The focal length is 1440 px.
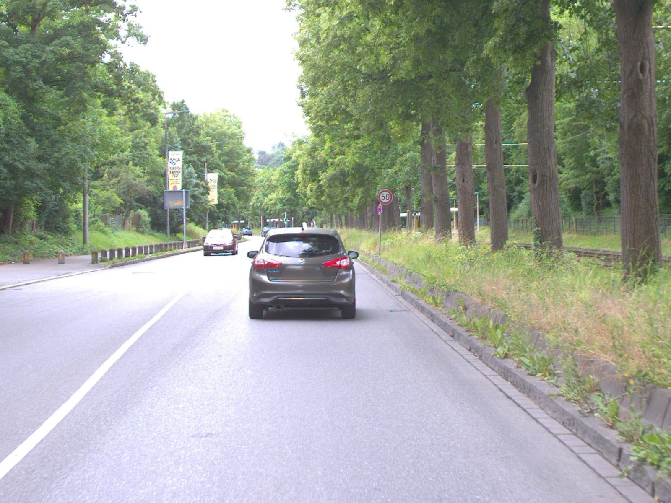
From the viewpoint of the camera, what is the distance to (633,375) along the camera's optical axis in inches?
424

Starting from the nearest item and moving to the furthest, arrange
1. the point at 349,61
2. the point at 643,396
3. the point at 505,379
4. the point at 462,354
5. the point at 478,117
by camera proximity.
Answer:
the point at 643,396
the point at 505,379
the point at 462,354
the point at 349,61
the point at 478,117

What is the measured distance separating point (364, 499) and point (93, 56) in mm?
56780

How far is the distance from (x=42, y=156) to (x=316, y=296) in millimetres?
39346

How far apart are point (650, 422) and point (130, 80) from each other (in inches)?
2131

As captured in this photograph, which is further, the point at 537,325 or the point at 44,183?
the point at 44,183

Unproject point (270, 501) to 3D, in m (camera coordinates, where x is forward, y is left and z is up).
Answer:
(8.03, 0.36, -1.39)

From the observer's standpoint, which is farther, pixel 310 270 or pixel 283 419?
pixel 310 270

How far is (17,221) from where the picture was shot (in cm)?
6504

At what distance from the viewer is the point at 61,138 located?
61346mm

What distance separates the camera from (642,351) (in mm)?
10694

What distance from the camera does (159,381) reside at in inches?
560

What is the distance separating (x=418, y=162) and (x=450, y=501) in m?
60.5

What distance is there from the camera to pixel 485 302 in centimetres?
2151

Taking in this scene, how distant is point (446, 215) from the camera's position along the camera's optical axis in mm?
60336

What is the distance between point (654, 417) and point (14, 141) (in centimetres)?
5275

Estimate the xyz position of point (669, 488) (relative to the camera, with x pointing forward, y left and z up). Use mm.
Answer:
(7738, -1793, -1265)

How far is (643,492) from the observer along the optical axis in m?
8.34

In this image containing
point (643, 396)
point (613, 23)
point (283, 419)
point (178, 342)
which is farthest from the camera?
point (613, 23)

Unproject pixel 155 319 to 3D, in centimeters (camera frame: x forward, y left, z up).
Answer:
(2363, 295, -112)

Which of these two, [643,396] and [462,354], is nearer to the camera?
[643,396]

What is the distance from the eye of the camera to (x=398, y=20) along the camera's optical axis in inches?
1199

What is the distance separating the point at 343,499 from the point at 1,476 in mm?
2253
